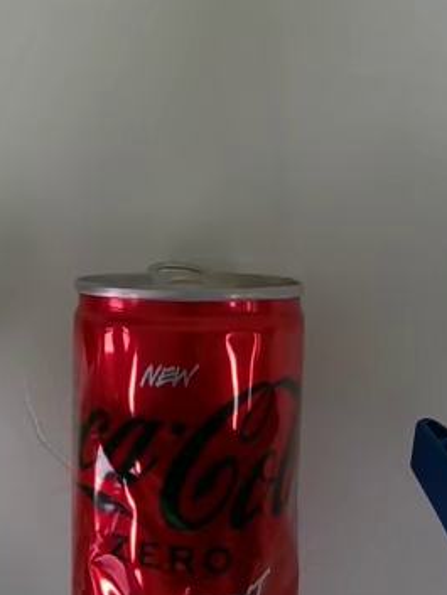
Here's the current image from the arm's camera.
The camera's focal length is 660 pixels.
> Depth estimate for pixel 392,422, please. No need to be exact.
~7 in.
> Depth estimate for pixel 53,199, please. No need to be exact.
~7 in.
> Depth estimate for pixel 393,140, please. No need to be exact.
~7 in.
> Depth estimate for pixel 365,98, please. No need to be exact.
~7 in.
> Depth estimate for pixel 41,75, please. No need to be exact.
~7 in.
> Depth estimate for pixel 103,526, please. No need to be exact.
~5 in.
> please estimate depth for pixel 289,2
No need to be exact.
~7 in.
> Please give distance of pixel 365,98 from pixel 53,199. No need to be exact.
~3 in.
